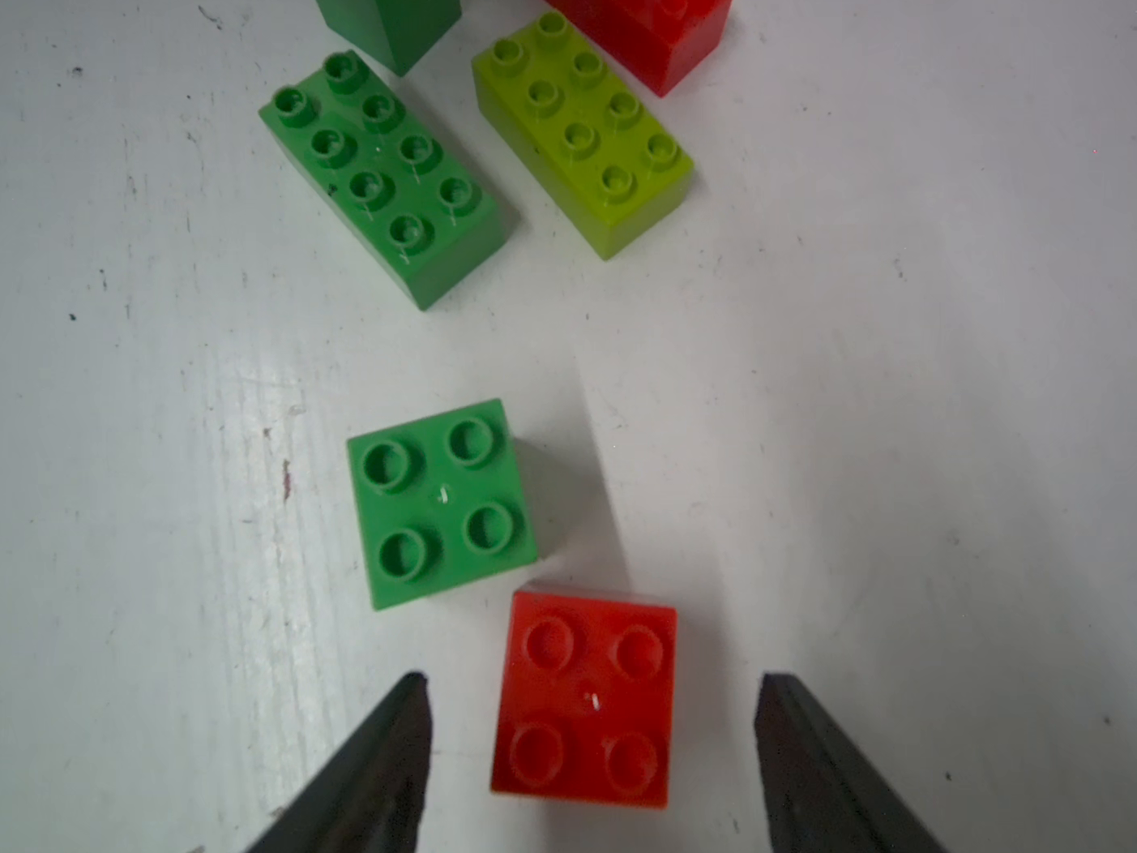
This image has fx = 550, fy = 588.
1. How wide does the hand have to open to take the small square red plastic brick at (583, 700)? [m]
0.035m.
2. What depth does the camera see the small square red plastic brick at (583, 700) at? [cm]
11.2cm.
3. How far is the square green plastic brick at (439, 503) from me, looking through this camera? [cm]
10.7cm.
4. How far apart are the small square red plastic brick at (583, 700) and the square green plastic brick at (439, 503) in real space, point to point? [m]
0.048m.
